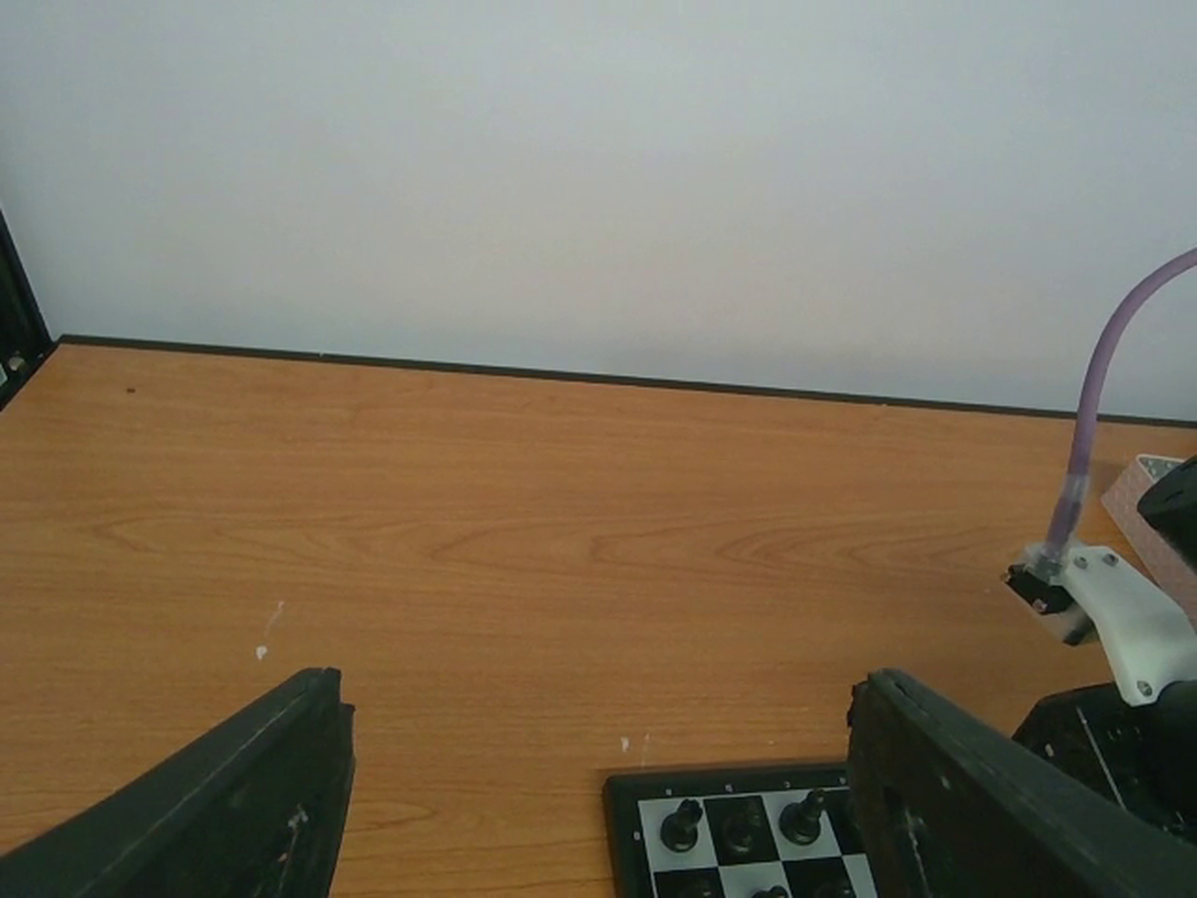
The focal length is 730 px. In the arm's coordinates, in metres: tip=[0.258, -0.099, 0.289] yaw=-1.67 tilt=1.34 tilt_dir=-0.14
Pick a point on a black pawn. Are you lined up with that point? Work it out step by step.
Black pawn: at (679, 827)
Going straight down, the gripper lands: below the image
Offset right in the image: about 0.081 m
Offset up in the image: about 0.108 m
Image right, in the arm's axes = (cos(yaw), sin(yaw)) = (cos(-1.67), sin(-1.67)) = (-0.099, -0.995)
Image up, in the arm's axes = (-sin(yaw), cos(yaw)) = (0.995, -0.099)
Move = offset right * image right + offset up * image up = 0.081 * (-0.099, -0.995) + 0.108 * (0.995, -0.099) = (0.099, -0.091) m
Target = tip + move = (0.258, -0.099) + (0.099, -0.091) = (0.357, -0.190) m
Length of the move = sqrt(0.099^2 + (-0.091)^2) = 0.134 m
Lined up (within 0.02 m)? 0.134 >= 0.02, so no
